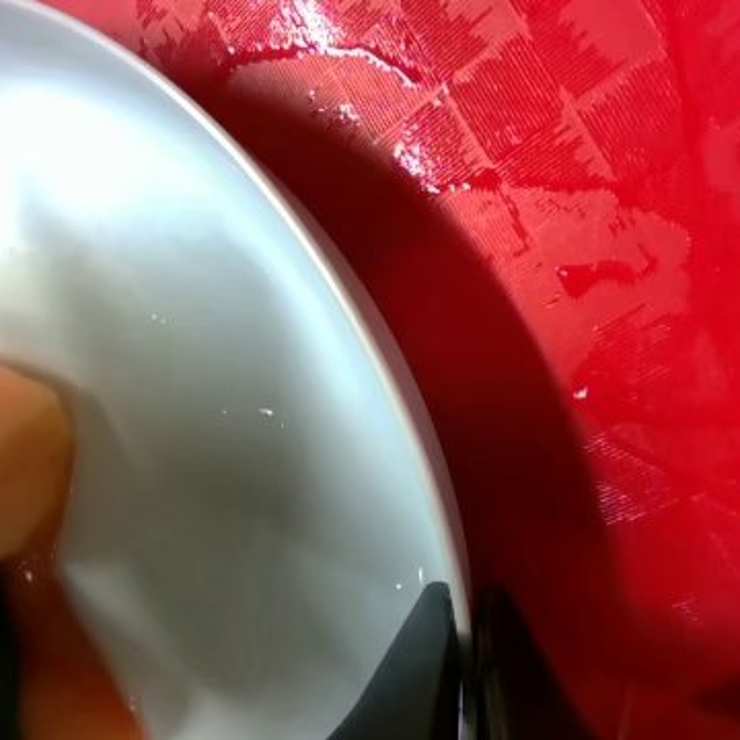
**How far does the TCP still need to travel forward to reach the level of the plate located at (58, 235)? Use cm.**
4.3

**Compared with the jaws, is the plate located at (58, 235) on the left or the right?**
left

